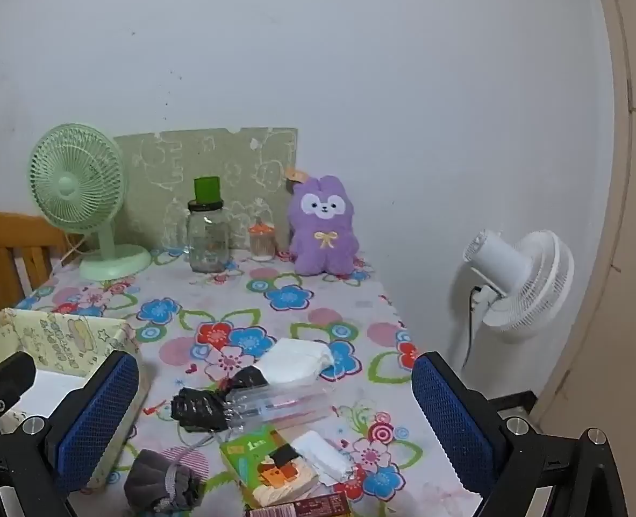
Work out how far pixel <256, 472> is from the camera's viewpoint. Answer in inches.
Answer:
8.6 inches
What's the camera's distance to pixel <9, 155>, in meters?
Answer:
0.584 meters
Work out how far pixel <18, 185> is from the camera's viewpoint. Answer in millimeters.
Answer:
621 millimeters
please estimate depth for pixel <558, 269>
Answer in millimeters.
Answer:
572 millimeters
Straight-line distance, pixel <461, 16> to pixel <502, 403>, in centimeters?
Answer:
137.2 centimeters
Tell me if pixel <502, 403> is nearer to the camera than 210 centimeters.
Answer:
Yes
